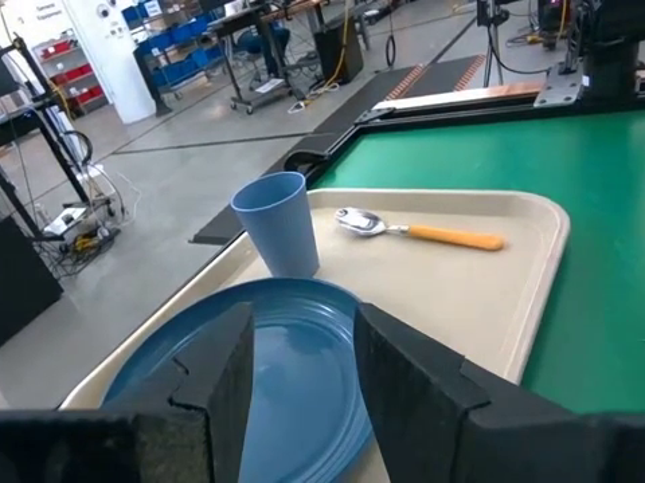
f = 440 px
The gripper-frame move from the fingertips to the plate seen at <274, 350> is 0.1 centimeters left, 17.7 centimeters down and 25.3 centimeters forward.
